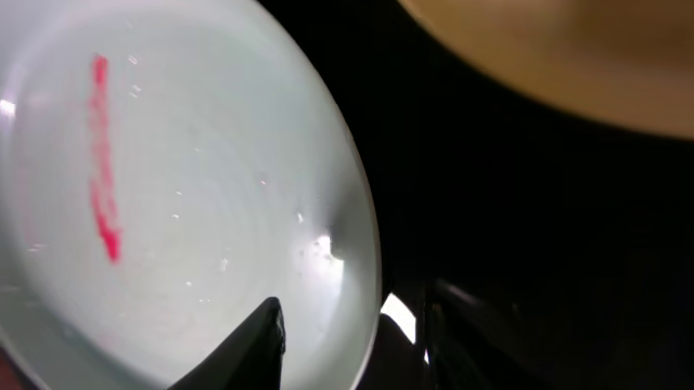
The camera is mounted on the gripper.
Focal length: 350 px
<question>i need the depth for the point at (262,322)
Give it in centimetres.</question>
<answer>7.7 centimetres.</answer>
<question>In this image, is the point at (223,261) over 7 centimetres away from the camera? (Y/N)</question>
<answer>Y.</answer>
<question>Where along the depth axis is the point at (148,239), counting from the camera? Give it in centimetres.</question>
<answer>13.7 centimetres.</answer>
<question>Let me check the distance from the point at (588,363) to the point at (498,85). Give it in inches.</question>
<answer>3.3 inches.</answer>
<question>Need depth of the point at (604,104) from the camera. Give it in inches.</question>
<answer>3.4 inches.</answer>
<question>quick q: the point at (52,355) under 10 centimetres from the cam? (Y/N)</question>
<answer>N.</answer>
